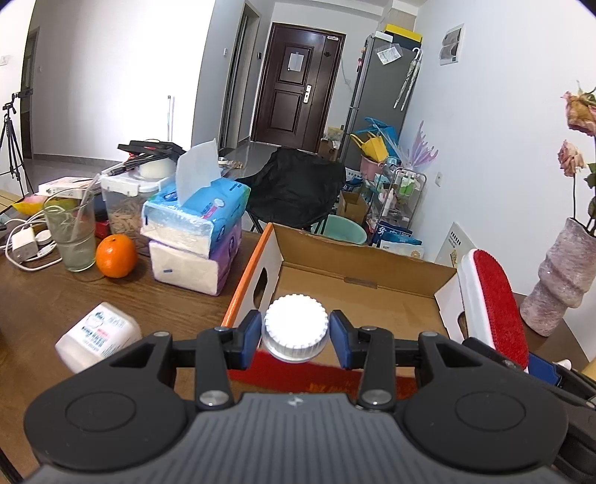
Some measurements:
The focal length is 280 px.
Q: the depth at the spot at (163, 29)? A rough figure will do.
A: ~68in
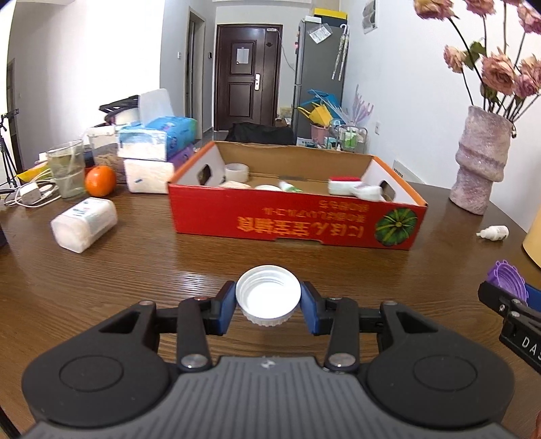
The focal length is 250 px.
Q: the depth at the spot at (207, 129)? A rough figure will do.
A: ~159in
